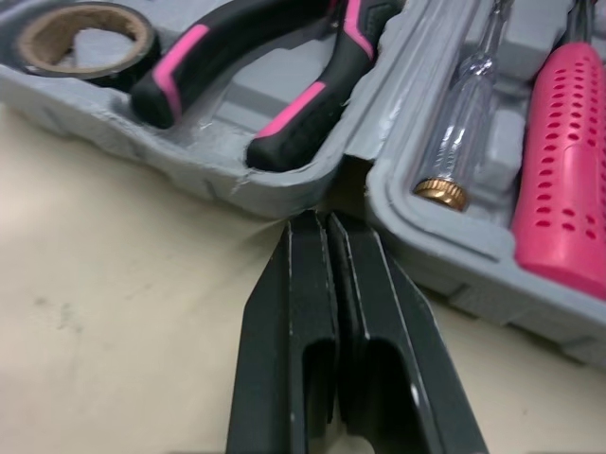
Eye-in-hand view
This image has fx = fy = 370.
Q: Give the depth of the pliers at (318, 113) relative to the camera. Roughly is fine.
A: It's roughly 0.09m from the lens.
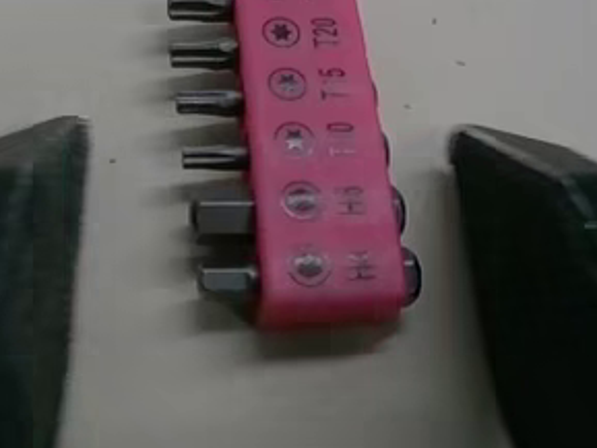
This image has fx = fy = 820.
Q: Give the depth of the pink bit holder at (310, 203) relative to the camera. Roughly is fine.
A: It's roughly 0.09m from the lens.
